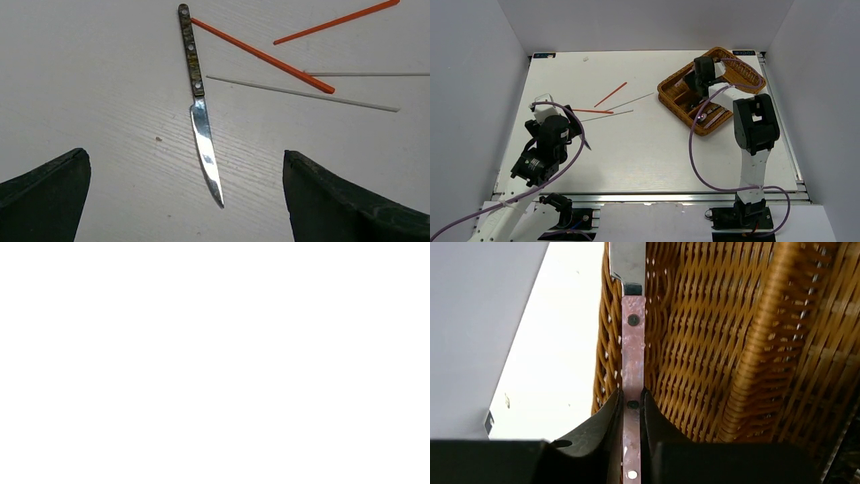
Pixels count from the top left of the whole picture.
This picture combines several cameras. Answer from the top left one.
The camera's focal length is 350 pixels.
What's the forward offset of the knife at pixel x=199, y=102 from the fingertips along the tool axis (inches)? 6.9 in
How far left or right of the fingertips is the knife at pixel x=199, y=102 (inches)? right: 0.3 in
